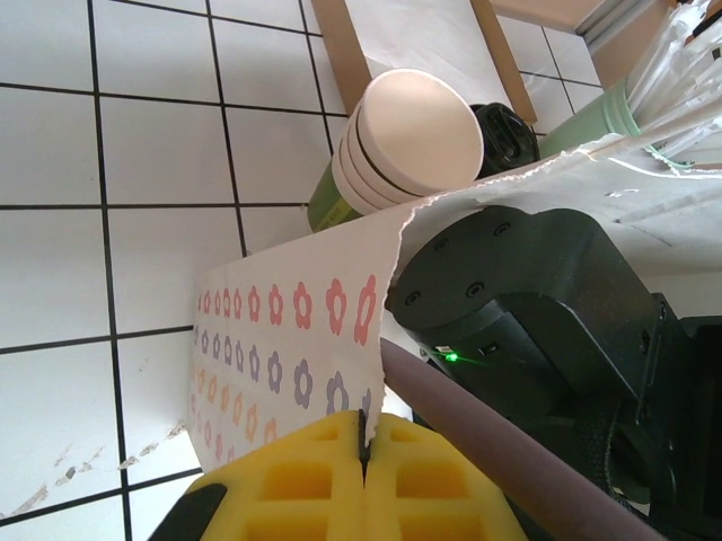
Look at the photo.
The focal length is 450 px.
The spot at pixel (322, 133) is zero millimetres above the countertop.
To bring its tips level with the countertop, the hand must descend two hundred sixty millimetres.
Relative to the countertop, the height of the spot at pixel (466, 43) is thirty-seven millimetres.
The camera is three hundred fifty millimetres above the countertop.
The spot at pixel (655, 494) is two hundred forty-eight millimetres above the countertop.
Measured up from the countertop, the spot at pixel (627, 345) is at two hundred sixty-three millimetres.
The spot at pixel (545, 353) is two hundred forty-nine millimetres above the countertop.
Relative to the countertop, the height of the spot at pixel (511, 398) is two hundred twenty-eight millimetres.
